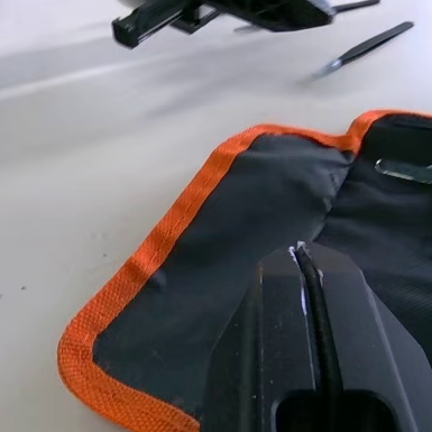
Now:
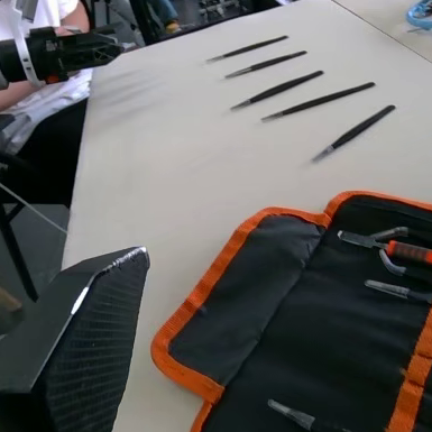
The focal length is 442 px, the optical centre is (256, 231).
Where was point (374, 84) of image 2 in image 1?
[380, 1]
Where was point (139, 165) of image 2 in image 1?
[55, 81]
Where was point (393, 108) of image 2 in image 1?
[411, 25]
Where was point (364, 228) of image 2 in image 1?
[413, 157]
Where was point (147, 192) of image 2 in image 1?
[65, 113]
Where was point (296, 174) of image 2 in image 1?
[291, 93]
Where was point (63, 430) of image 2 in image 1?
on the gripper
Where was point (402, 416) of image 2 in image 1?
out of view
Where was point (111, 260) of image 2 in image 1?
on the gripper
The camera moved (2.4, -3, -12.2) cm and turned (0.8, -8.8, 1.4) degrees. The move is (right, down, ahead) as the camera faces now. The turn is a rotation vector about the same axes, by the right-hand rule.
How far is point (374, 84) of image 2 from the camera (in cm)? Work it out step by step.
Same point in image 1: (380, 1)
Lens distortion: small
Corrected for the turn = (380, 1) rotated by (-0.8, 8.8, -1.4) degrees = (450, -8)
Parallax in y = -8 − 84 = -92 px
Pixels from centre = -8 − 231 = -239 px
Depth = (focal length × move down − pixels from centre × move ahead) ÷ parallax = (442 × (-3) − (-239) × (-12.2)) ÷ (-92) = (-1326 − 2915.8) ÷ (-92) = -4241.8 ÷ (-92) = 46.1 cm
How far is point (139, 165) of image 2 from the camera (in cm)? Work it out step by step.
Same point in image 1: (55, 81)
Lens distortion: small
Corrected for the turn = (55, 81) rotated by (-0.8, 8.8, -1.4) degrees = (130, 100)
Parallax in y = 100 − 165 = -65 px
Pixels from centre = 100 − 231 = -131 px
Depth = (focal length × move down − pixels from centre × move ahead) ÷ parallax = (442 × (-3) − (-131) × (-12.2)) ÷ (-65) = (-1326 − 1598.2) ÷ (-65) = -2924.2 ÷ (-65) = 45.0 cm
